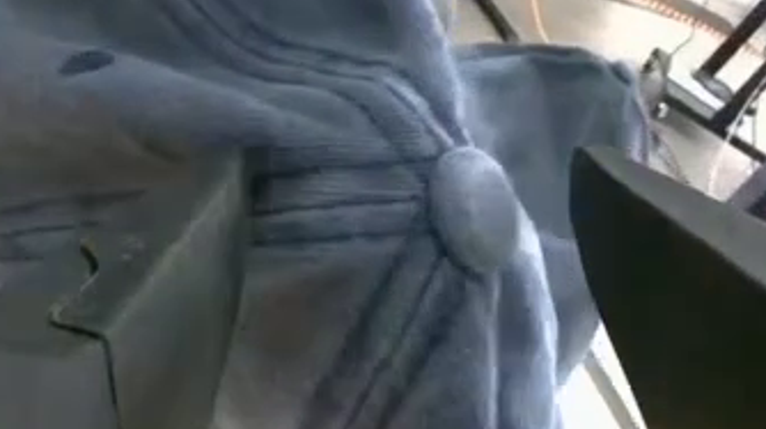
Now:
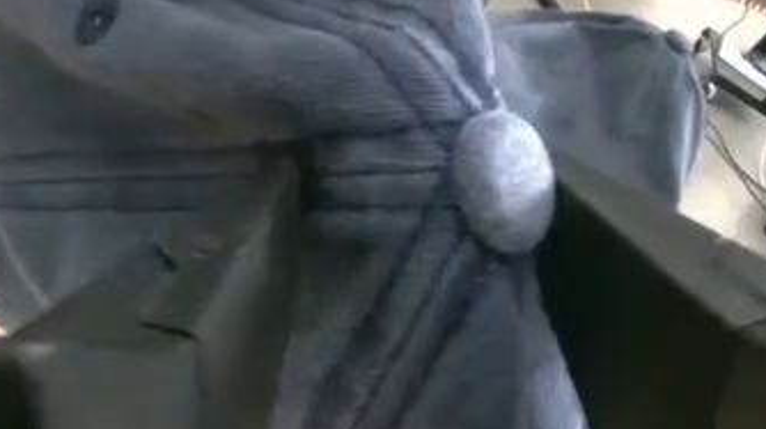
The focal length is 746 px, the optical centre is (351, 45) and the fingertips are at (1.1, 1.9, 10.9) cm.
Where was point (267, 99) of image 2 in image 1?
[247, 144]
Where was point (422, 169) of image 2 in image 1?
[402, 198]
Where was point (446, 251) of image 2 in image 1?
[427, 271]
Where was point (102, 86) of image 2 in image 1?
[88, 143]
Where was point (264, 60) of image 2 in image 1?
[247, 112]
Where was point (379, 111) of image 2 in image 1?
[359, 149]
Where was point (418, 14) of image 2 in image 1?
[393, 68]
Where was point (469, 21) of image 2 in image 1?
[439, 71]
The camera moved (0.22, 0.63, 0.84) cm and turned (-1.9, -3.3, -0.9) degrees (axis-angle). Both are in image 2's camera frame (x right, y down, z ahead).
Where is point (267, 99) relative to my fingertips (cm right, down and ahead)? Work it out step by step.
Match in image 1: (247, 144)
Lens distortion: small
Corrected for the turn = (247, 144) rotated by (1.9, 3.3, 0.9) degrees = (289, 117)
Shift in x = 289 − 267 = 22 px
Pixels from centre = 289 − 351 = -62 px
Depth = (focal length × move right − pixels from centre × move ahead) / shift = (746 × 0.22 − (-62) × 0.84) / 22 = (164.12 − (-52.08)) / 22 = 216.2 / 22 = 9.8 cm
Right of the camera = (x − centre x) × depth / focal length = (267 − 351) × 9.8 / 746 = -1.1 cm
Down from the camera = (y − centre y) × depth / focal length = (99 − 45) × 9.8 / 746 = 0.7 cm
From the fingertips = (right, down, depth) − fingertips = (-1.1, 0.7, 9.8) − (1.1, 1.9, 10.9) = (-2.2, -1.2, -1.1) cm
Between the fingers? maybe
